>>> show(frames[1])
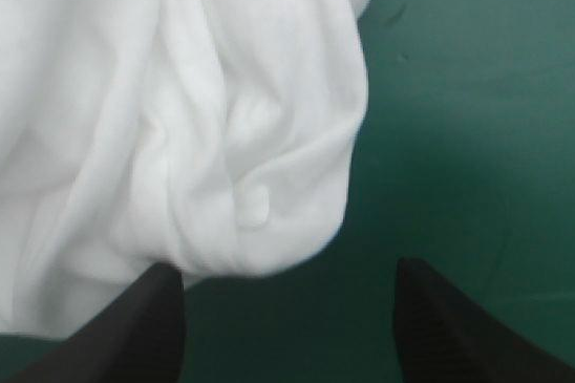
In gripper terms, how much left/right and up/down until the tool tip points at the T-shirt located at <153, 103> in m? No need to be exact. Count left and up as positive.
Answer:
0.03, 0.05
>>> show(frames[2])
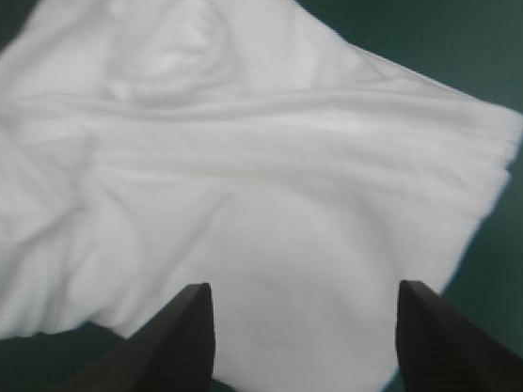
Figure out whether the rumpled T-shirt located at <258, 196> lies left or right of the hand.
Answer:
left
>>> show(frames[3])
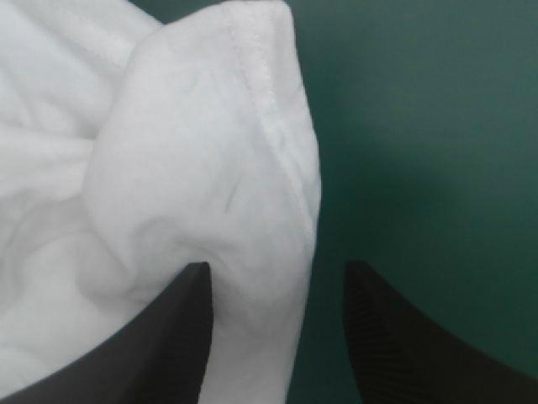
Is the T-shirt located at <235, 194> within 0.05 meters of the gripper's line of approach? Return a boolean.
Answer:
True
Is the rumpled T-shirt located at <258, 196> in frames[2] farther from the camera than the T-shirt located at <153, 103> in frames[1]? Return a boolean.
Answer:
True
